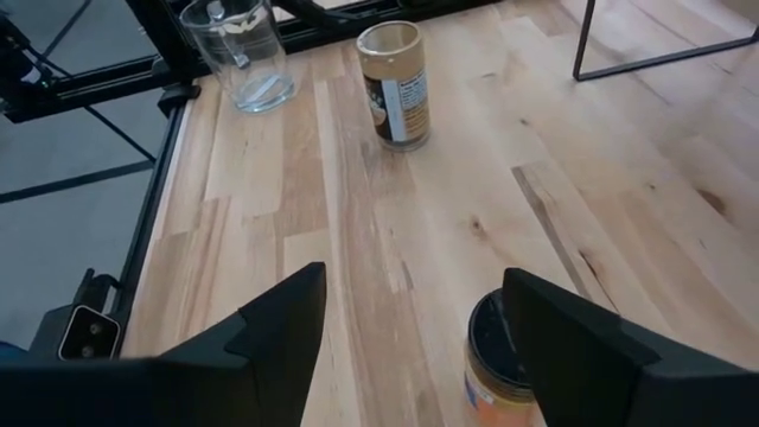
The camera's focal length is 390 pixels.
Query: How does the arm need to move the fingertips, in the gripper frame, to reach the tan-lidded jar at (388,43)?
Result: left: 0.5 centimetres, up: 8.1 centimetres, forward: 28.1 centimetres
